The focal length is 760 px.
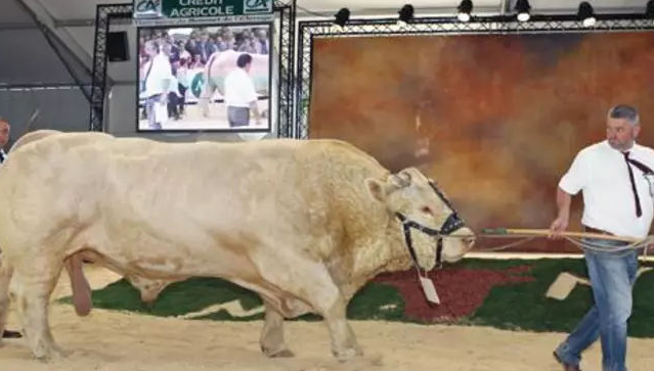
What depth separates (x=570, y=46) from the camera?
10540mm

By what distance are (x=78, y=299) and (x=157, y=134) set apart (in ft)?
21.8

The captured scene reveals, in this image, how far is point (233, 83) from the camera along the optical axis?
1079 cm

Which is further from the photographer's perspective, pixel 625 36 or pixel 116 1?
pixel 116 1

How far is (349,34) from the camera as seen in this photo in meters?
10.9

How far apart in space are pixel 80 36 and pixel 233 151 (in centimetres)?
1041

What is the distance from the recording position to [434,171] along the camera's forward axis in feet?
35.5

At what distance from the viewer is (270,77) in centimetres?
1068

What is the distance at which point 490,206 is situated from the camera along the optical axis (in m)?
10.6

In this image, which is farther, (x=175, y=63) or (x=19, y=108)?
(x=19, y=108)

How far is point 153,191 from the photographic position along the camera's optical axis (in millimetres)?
4878

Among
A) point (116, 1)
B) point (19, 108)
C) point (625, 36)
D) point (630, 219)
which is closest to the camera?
point (630, 219)

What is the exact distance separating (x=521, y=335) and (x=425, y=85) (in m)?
4.85

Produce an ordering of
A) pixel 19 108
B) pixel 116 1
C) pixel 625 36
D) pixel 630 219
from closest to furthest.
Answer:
pixel 630 219 → pixel 625 36 → pixel 116 1 → pixel 19 108

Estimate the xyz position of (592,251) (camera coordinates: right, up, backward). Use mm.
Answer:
(1561, -392, -4496)

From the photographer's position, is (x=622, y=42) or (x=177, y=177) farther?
(x=622, y=42)

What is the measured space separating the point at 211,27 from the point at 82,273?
19.8 feet

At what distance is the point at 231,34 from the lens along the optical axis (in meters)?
10.8

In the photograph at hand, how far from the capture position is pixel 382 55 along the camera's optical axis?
429 inches

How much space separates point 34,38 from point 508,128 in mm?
9684

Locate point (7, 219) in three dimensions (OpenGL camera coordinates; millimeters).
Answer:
(-2095, -222, -4977)

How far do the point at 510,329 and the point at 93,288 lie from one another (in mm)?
4815

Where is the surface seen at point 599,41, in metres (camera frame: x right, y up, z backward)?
(3.73, 1.98, -10.46)
